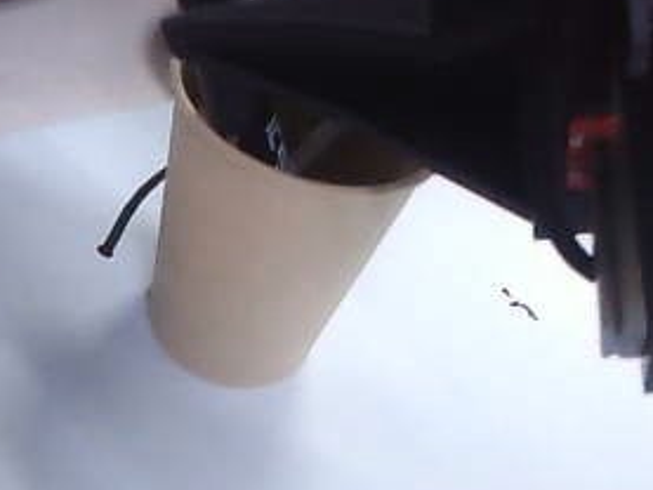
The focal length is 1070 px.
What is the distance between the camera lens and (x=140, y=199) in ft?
1.181

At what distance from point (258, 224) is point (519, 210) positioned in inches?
3.24

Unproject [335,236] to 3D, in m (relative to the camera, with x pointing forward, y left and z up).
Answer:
(0.271, -0.002, 0.002)

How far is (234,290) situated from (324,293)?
0.025 metres

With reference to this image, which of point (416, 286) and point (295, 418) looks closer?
point (295, 418)

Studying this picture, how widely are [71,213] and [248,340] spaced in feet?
0.277

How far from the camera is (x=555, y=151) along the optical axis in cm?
18.2

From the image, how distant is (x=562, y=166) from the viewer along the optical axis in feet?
0.605

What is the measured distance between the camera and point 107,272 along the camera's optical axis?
1.099 ft

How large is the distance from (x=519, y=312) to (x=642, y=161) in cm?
21.1

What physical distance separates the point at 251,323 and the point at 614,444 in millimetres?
131

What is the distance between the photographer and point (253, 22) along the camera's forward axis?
208 mm

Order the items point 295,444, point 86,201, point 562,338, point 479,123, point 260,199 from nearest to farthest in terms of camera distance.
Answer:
point 479,123 → point 260,199 → point 295,444 → point 86,201 → point 562,338

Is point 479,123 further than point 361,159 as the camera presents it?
No

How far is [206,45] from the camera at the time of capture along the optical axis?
0.709 feet

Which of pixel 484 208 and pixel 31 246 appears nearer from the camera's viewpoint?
pixel 31 246

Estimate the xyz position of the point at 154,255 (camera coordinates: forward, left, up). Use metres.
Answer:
(0.347, 0.056, -0.004)

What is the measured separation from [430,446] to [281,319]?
0.214 ft

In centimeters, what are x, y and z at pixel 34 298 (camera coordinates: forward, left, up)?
(31.8, 8.8, -1.6)

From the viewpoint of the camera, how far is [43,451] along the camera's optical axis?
284 millimetres

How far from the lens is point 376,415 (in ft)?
1.076

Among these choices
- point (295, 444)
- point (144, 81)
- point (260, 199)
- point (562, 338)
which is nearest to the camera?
point (260, 199)

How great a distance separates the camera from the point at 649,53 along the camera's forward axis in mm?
176
